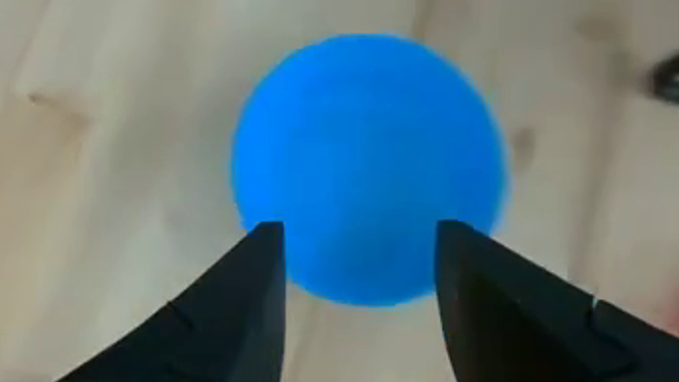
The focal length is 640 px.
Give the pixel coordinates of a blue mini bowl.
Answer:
(368, 165)

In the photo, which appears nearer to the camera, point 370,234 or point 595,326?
point 595,326

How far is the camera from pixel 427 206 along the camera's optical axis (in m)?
0.31

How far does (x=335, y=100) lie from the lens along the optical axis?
12.42 inches

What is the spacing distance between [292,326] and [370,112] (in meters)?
0.11

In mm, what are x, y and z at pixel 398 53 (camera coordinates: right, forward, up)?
(27, 297, 64)

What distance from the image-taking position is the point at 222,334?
0.07 m

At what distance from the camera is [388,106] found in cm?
31.8

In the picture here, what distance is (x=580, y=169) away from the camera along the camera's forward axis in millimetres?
340

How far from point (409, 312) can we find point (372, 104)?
104 millimetres

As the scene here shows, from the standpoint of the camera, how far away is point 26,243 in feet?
0.98

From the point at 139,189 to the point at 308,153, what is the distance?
0.08 meters

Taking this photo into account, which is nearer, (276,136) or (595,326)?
(595,326)

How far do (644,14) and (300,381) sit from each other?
0.895ft

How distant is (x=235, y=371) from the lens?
2.54 inches

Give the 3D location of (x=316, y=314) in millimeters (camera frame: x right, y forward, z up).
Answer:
(-12, 313, -59)

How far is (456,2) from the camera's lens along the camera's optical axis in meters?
0.34

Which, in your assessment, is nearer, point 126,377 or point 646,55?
point 126,377
